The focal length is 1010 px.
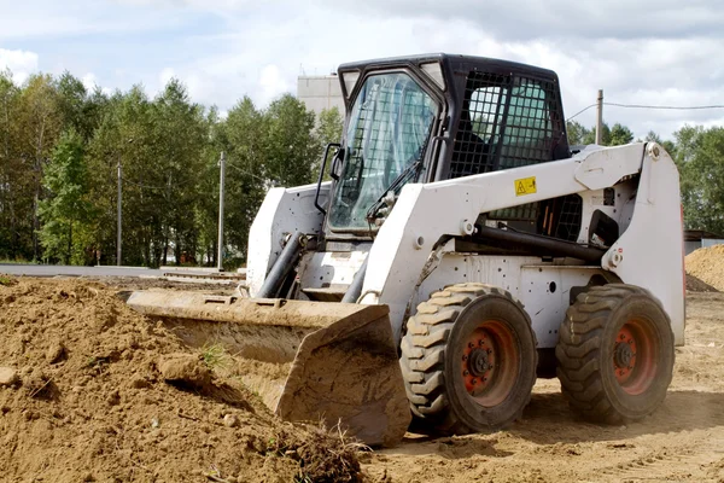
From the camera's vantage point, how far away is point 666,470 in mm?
6883

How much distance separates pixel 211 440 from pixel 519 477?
6.74 ft

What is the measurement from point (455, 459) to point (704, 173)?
7578cm

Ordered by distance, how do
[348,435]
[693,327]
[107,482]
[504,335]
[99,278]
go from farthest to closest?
[99,278], [693,327], [504,335], [348,435], [107,482]

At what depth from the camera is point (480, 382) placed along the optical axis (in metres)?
7.90

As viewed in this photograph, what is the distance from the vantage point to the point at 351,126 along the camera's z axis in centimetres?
940

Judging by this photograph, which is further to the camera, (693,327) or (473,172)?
(693,327)

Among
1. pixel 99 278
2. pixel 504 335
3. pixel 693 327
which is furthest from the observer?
pixel 99 278

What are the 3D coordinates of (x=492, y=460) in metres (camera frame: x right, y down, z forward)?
(0.87, 1.46, 6.69)

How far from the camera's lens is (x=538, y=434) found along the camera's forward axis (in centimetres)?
802

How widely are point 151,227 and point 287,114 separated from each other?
11880 millimetres

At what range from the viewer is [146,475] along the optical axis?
4934 millimetres

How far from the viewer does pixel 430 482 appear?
19.8 feet

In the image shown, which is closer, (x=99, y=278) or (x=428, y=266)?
(x=428, y=266)

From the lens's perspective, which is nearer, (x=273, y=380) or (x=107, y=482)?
(x=107, y=482)

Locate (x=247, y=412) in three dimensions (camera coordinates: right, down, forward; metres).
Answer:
(-0.66, 0.99, 5.81)

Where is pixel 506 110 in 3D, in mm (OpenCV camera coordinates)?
(1300, -1181, 9070)

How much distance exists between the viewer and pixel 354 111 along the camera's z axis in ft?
30.9

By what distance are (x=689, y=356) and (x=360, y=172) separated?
6.50 meters

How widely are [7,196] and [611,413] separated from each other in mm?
52691

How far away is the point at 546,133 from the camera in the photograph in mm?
9383

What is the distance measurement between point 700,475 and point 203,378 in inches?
134

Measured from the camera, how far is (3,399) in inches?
210
